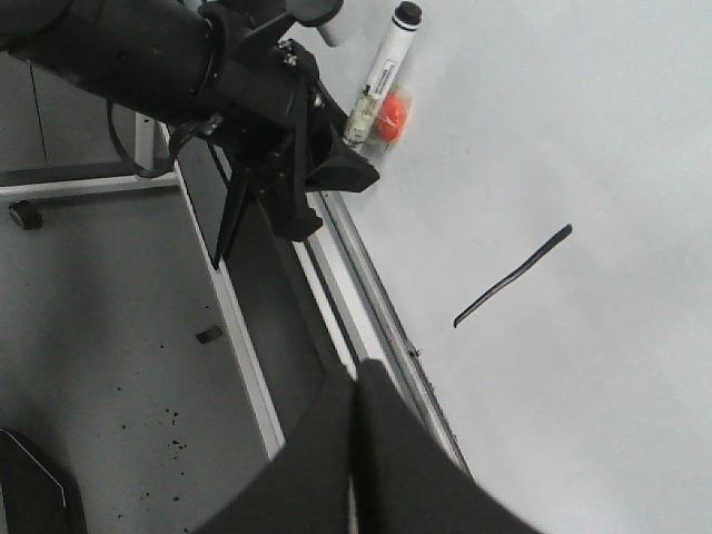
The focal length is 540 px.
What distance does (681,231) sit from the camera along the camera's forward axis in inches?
7.83

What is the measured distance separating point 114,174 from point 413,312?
1092mm

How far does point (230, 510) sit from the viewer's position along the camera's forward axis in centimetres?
6.4

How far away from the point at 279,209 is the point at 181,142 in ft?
0.208

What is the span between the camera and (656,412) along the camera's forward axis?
219 millimetres

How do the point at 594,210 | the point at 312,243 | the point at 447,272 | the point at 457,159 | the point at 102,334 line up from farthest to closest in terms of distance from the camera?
the point at 102,334, the point at 312,243, the point at 447,272, the point at 457,159, the point at 594,210

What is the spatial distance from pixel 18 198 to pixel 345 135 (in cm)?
109.2

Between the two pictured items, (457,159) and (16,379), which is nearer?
(457,159)

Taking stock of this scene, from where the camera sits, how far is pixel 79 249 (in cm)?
121.6

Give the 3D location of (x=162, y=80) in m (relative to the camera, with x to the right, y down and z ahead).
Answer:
(-0.088, -0.078, 0.245)

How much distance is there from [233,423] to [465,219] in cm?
94.9

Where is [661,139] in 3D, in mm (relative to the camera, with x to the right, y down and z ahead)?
(109, -42, 200)

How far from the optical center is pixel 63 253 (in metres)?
1.200

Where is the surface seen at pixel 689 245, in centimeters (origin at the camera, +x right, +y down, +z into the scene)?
(11.8, -0.4, 19.7)

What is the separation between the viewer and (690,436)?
20.8 centimetres

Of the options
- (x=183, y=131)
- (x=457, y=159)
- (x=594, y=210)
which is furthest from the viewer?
(x=457, y=159)

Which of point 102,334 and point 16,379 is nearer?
point 16,379

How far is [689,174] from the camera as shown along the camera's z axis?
193mm

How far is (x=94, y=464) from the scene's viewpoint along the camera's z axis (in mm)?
988

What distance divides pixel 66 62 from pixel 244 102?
0.249 feet

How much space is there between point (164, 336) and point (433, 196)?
0.990 metres

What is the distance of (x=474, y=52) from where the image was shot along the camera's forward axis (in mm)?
273

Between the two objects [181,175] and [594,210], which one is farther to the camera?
[181,175]
